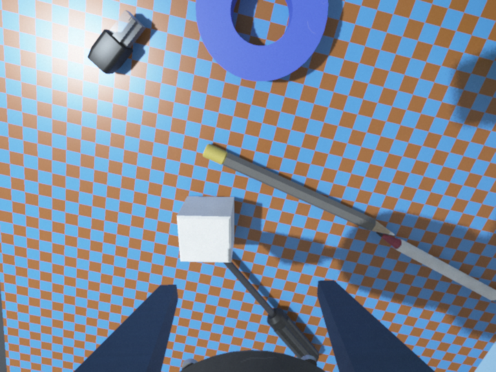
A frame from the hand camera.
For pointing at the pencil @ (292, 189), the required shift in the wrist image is up.
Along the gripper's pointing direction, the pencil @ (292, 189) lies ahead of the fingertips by 6.6cm.
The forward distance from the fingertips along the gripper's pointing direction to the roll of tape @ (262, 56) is 5.8cm.
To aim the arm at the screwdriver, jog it 2.5cm right and 8.0cm down.
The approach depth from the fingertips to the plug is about 6.7cm.
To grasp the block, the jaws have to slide left.
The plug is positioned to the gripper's left.
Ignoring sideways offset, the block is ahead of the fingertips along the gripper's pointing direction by 4.4cm.
